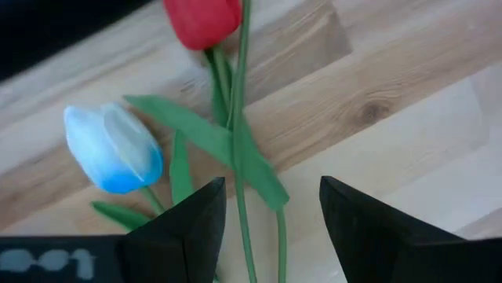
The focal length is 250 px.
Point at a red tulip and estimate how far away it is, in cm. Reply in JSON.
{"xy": [202, 19], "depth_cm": 11.5}
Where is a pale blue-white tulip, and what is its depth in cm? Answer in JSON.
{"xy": [114, 149], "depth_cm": 11.5}
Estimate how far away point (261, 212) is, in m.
0.153
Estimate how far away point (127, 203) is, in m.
0.146
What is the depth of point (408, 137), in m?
0.154
